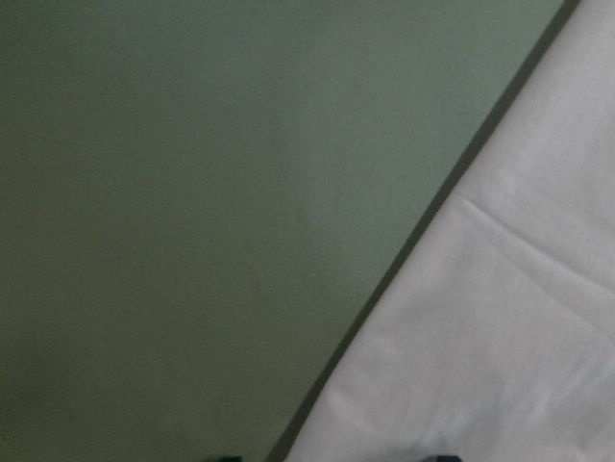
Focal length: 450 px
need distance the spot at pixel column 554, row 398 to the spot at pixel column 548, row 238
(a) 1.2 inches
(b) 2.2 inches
b
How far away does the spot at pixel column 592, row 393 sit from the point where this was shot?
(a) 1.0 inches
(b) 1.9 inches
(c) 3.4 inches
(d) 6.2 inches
d
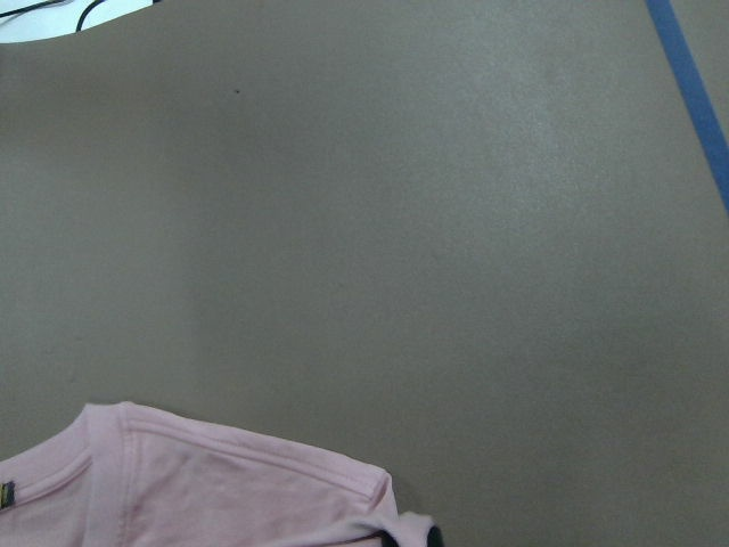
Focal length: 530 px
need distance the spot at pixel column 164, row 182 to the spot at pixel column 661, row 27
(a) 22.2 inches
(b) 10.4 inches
b
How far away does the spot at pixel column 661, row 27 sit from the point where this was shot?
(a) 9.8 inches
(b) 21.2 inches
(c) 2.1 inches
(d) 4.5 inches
a
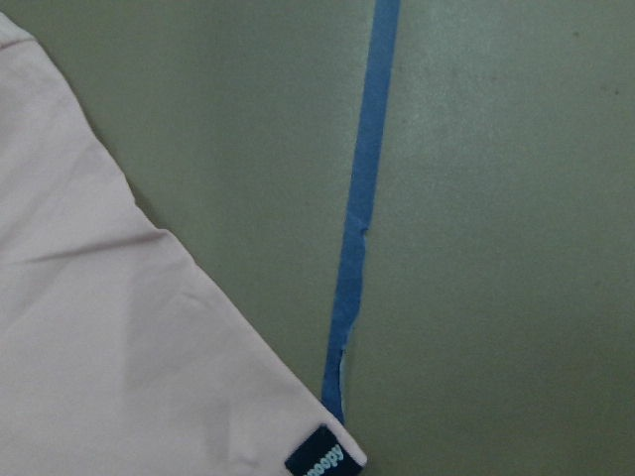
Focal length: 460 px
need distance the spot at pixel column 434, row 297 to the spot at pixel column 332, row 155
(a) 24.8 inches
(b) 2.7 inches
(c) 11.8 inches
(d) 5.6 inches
b
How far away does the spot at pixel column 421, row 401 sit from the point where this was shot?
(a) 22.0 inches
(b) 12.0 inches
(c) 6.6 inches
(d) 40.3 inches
c
